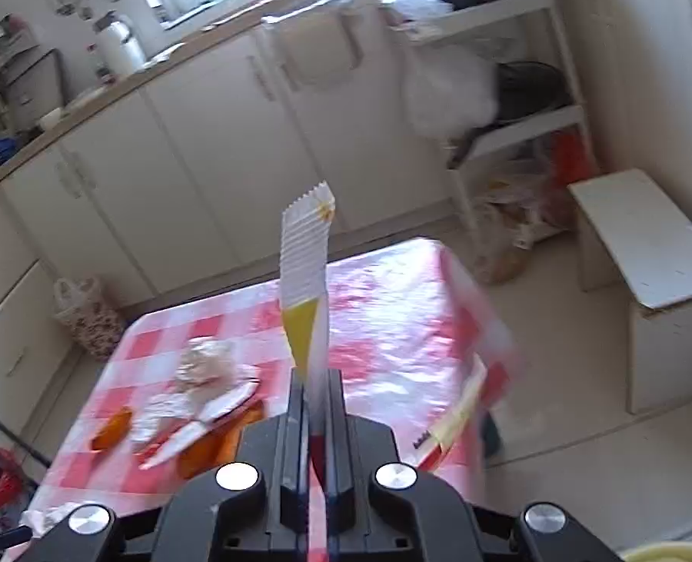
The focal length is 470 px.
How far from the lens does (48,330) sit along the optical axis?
1.471m

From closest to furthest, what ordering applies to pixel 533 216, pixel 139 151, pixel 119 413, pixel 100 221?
pixel 119 413 < pixel 533 216 < pixel 139 151 < pixel 100 221

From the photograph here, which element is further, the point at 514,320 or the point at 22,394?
the point at 22,394

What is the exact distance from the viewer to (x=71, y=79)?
158.8 cm

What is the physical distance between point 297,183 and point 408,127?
1.181ft

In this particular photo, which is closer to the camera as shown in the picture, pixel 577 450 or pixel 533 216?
pixel 577 450

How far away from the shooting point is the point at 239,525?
7.2 cm

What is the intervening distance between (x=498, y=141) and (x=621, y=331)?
0.483m

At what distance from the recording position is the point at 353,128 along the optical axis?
121.5 cm

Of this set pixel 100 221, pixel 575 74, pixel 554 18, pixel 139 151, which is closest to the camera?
pixel 554 18

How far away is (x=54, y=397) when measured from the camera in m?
1.426

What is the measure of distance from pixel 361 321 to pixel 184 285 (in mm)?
1213

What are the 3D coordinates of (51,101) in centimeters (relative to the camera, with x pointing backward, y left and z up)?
(-154.6, 118.3, 72.4)

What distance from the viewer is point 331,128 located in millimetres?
1222

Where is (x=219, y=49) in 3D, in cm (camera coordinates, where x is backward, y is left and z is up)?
(-110.7, 32.7, 60.9)

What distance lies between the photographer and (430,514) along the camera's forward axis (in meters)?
0.070

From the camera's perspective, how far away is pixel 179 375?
1.676 feet

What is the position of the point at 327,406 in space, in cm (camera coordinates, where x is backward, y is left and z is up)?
(-10.3, 0.4, -2.8)

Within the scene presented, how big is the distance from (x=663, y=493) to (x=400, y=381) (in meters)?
0.528

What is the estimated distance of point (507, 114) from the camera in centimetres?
95.5

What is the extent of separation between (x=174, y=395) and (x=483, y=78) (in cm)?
84.3

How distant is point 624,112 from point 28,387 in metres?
1.871
